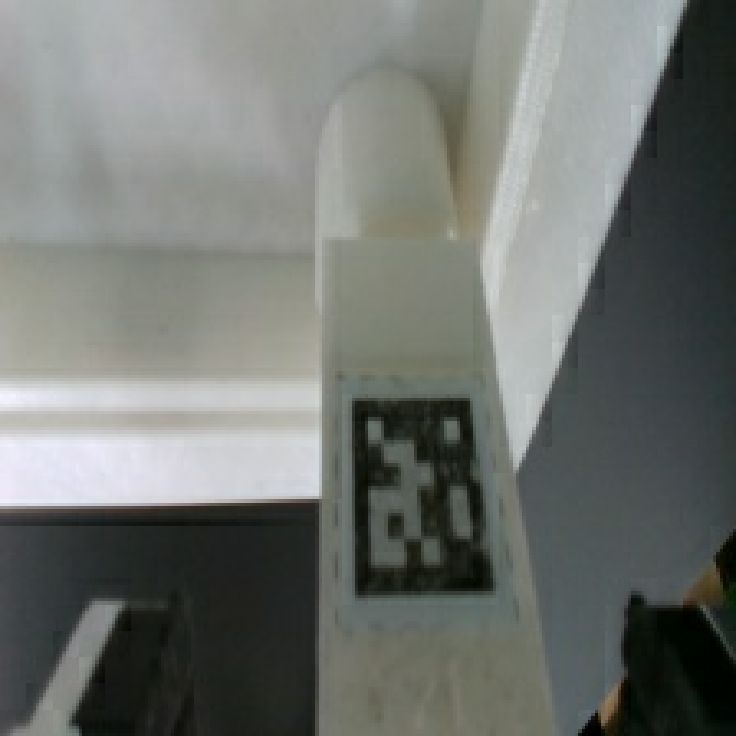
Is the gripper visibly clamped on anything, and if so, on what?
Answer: No, the gripper's jaws are apart at the lower edges of the view and are not visibly clamped on anything.
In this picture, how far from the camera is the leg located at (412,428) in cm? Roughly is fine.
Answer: Roughly 9 cm.
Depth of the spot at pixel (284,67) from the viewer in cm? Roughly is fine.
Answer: The spot at pixel (284,67) sits about 12 cm away.
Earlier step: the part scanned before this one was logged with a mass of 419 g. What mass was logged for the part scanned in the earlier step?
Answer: The logged mass was 419 g.
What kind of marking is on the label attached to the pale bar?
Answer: The label bears a black-and-white pattern of squares resembling a fiducial marker.
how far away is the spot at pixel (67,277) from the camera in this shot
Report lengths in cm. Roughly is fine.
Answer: 13 cm, roughly.
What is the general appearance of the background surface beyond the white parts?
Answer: A plain, dark grey surface.
